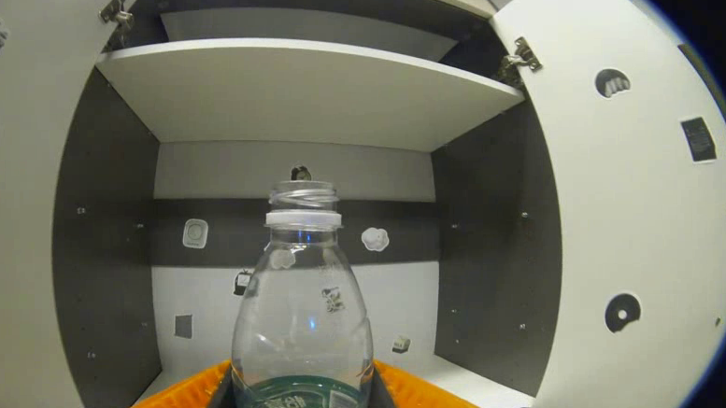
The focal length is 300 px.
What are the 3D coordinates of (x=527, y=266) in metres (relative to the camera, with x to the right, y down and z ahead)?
(0.215, 0.082, 0.334)

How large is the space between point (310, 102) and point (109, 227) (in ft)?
0.961

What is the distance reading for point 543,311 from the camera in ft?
0.960

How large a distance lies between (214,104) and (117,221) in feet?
0.664

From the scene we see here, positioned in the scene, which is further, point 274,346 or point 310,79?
point 310,79

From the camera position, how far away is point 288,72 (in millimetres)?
283

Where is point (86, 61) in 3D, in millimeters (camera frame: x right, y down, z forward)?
(-209, -146, 135)

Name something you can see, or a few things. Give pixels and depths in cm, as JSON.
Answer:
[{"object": "cabinet", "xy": [304, 91], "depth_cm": 32.8}, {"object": "bottle", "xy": [302, 347], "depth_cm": 9.0}]

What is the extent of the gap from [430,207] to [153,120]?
0.480m

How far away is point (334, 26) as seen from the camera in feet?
1.264

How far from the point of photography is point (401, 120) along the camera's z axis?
42.8 centimetres

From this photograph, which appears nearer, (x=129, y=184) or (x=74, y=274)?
(x=74, y=274)

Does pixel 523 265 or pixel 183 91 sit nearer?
pixel 183 91

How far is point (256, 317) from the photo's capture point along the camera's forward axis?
3.79 inches

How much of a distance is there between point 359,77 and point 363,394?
12.69 inches

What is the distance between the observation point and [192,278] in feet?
1.240

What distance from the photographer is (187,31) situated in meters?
0.328

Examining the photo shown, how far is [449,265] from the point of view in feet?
1.634
